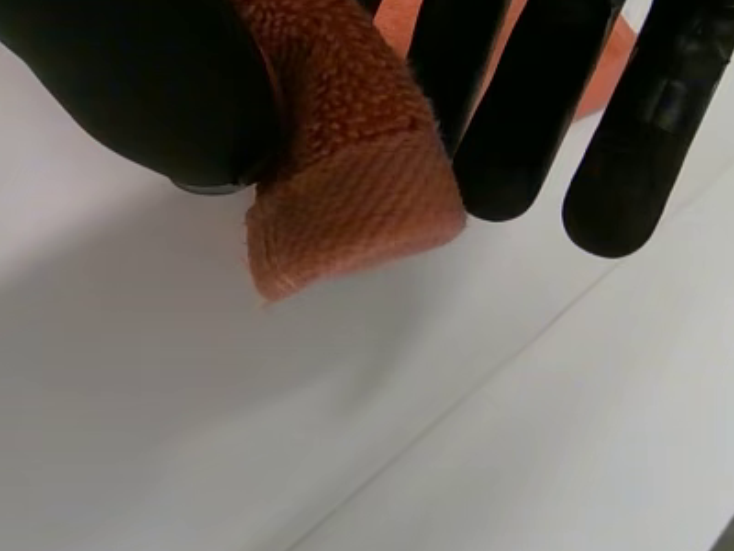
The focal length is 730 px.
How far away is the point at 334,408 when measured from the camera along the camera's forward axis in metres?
0.252

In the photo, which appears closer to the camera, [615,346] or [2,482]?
[2,482]

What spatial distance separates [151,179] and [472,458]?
0.152 metres

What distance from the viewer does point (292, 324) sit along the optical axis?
0.822 feet

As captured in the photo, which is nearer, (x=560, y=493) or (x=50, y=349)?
(x=50, y=349)

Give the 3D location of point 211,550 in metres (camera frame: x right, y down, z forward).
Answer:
(-0.047, 0.084, 0.227)

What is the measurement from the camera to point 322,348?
0.832 ft

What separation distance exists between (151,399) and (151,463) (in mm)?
19

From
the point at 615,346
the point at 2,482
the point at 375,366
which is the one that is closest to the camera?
the point at 2,482

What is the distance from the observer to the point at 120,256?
0.228m

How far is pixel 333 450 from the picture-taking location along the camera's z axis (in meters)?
0.249

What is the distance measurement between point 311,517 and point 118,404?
72 mm

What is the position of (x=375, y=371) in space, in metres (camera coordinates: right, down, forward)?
(0.003, 0.034, 0.261)

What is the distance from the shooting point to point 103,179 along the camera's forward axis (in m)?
0.230

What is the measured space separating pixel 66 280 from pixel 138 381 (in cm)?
3.7

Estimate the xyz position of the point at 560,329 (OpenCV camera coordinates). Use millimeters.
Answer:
(81, 22, 301)

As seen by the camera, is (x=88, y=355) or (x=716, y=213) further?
(x=716, y=213)

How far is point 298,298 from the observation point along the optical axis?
0.254 metres

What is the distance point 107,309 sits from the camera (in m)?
0.224

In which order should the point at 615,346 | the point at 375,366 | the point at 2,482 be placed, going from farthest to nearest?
1. the point at 615,346
2. the point at 375,366
3. the point at 2,482

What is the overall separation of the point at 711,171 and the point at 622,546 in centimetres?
19.3

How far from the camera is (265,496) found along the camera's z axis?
236 millimetres

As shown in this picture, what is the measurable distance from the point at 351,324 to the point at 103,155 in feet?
0.329
